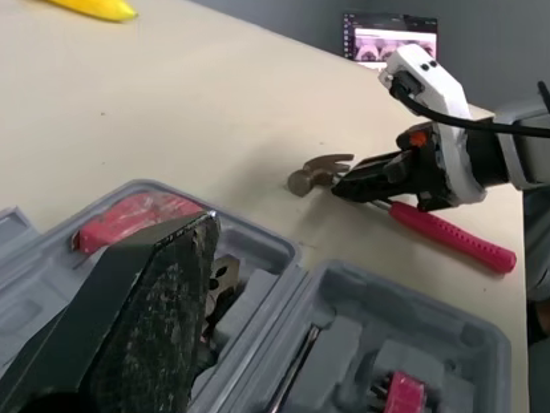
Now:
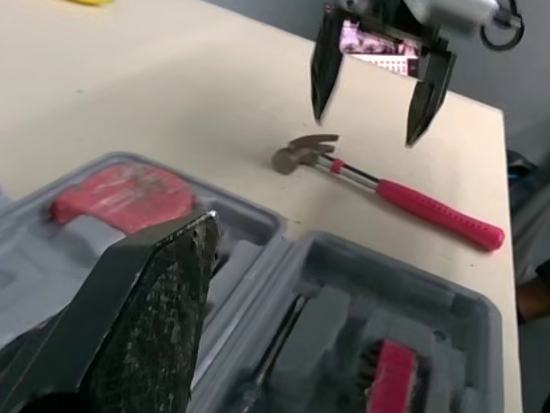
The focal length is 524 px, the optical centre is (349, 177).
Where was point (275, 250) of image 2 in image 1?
[290, 279]
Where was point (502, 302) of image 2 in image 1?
[513, 329]
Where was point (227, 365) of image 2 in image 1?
[242, 400]
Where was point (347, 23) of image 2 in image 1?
moved
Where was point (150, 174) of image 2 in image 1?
[170, 203]
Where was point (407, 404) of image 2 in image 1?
out of view
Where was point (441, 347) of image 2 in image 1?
[451, 377]
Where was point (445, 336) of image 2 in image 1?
[455, 366]
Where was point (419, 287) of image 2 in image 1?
[429, 317]
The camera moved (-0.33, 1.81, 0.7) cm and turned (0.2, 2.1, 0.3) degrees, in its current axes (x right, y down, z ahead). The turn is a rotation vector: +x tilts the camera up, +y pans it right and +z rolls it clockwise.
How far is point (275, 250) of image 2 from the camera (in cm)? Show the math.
In image 1: (290, 279)
Lens distortion: small
Corrected for the turn = (290, 279) rotated by (-0.2, -2.1, -0.3) degrees = (271, 282)
Shift in y = 282 - 250 = 32 px
Pixels from centre = 282 - 177 = 105 px
Depth = (focal length × move down - pixels from centre × move ahead) / shift = (524 × 1.81 - 105 × 0.7) / 32 = (948.44 - 73.5) / 32 = 874.94 / 32 = 27.3 cm
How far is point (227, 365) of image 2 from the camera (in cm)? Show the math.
In image 1: (242, 400)
Lens distortion: small
Corrected for the turn = (242, 400) rotated by (-0.2, -2.1, -0.3) degrees = (223, 405)
Shift in y = 405 - 365 = 40 px
Pixels from centre = 405 - 177 = 228 px
Depth = (focal length × move down - pixels from centre × move ahead) / shift = (524 × 1.81 - 228 × 0.7) / 40 = (948.44 - 159.6) / 40 = 788.84 / 40 = 19.7 cm
